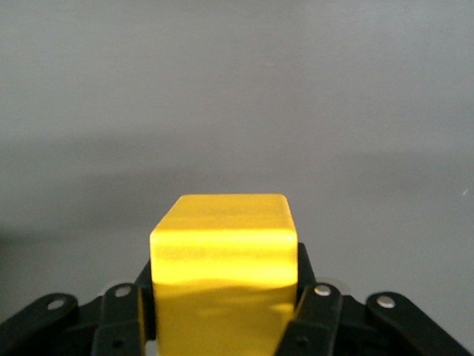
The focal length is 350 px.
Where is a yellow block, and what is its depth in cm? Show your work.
Position in the image: (223, 257)
Edges: (152, 275), (296, 275)
Size in the image = 296 - 152 = 144 px
Actual size ≈ 4.8 cm
Depth = focal length · actual size / size in the image = 350 · 4.8 / 144 = 11.7 cm
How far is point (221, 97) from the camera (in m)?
0.380
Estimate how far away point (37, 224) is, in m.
0.414
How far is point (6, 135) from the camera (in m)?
0.383
